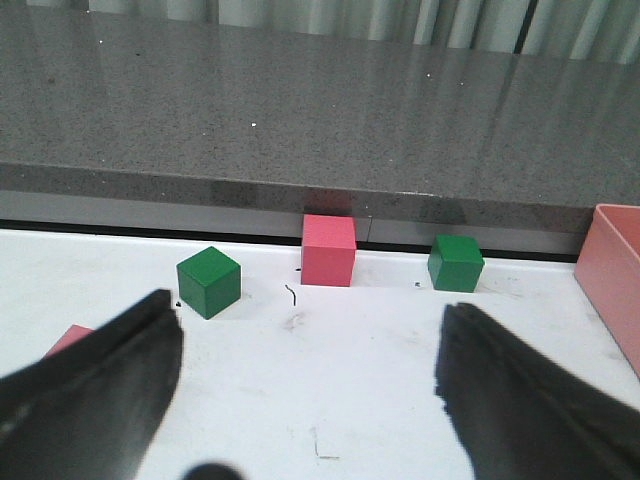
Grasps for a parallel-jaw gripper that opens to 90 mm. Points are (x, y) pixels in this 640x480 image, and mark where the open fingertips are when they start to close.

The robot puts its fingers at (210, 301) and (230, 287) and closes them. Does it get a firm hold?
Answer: No

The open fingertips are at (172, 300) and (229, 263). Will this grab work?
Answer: Yes

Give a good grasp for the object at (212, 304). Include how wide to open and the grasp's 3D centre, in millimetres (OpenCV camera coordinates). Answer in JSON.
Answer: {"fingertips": [[171, 300], [244, 273]], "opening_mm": 85, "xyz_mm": [-121, 75, 533]}

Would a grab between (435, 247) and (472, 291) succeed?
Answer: No

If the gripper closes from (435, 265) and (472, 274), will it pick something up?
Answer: No

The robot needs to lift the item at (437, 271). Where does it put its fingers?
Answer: [[420, 263], [485, 272]]

